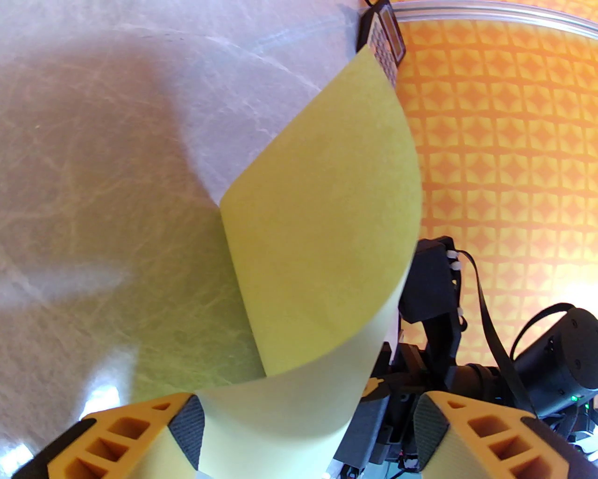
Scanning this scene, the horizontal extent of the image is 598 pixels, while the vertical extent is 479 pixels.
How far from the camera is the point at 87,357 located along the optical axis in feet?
0.29

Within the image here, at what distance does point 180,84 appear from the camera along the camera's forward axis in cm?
12.1

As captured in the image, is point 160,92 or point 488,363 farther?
point 488,363

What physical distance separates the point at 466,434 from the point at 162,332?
0.12 metres

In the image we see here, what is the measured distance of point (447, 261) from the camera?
0.17 metres

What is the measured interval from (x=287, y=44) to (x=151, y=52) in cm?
13.1

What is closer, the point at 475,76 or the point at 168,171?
the point at 168,171

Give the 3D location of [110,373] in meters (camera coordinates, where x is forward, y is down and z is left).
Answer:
(0.097, 0.048, 0.073)

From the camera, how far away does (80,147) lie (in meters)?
0.08

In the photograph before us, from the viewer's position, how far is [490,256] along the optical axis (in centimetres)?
56.8

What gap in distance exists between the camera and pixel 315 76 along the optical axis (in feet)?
0.79

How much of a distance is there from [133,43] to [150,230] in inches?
3.24

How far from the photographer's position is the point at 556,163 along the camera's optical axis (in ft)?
1.45

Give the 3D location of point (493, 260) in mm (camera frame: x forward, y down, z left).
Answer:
(567, 20, -407)

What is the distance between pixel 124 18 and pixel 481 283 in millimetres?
710

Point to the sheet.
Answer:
(322, 225)

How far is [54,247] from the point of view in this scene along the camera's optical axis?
3.09 inches
